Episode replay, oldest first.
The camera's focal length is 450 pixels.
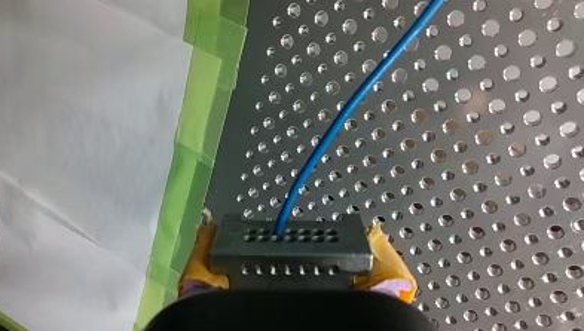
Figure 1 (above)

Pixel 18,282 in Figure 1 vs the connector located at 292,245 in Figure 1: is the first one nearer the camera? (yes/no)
No

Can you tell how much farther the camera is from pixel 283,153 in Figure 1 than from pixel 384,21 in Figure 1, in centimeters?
5.6 cm

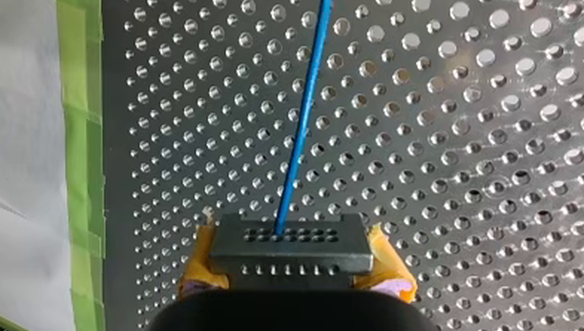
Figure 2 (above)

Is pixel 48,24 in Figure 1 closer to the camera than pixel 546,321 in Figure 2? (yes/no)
No

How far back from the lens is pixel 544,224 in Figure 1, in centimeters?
27.7 cm

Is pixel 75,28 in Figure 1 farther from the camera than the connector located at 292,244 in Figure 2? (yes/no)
Yes

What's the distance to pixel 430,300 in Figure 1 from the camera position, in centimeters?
32.2 cm

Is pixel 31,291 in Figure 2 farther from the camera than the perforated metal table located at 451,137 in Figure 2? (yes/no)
Yes

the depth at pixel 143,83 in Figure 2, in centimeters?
33.0 cm

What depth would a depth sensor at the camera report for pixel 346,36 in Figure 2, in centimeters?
26.4 cm

